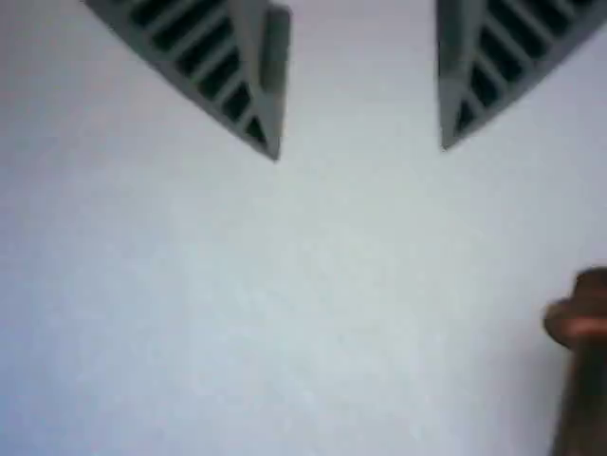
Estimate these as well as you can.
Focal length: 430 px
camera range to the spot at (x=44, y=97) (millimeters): 160
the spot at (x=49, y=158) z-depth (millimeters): 174
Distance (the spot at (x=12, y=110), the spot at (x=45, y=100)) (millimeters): 14
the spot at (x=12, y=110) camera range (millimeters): 162
